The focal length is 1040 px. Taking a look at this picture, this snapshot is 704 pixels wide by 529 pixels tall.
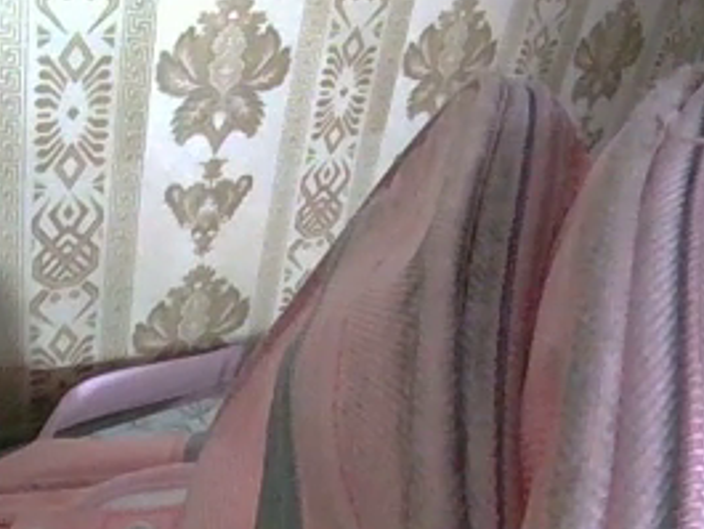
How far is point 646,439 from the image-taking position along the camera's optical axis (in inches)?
2.70

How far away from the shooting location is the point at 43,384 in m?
0.504

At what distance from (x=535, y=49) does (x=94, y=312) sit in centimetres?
29.1

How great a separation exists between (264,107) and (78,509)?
0.211 metres

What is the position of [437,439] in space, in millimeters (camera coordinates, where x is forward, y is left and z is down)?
(77, -6, 13)

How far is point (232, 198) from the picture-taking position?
523mm

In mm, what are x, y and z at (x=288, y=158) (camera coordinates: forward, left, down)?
(533, 30, -51)

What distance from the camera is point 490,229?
0.086 meters

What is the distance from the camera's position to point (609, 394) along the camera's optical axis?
7.0 centimetres

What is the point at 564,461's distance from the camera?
0.224ft

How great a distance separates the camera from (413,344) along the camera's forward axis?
0.085 meters

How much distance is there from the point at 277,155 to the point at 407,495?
0.458m

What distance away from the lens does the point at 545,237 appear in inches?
3.42

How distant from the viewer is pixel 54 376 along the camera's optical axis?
19.89 inches

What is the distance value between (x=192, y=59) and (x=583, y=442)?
423 mm

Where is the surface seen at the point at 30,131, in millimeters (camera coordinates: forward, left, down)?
(440, 124, -50)
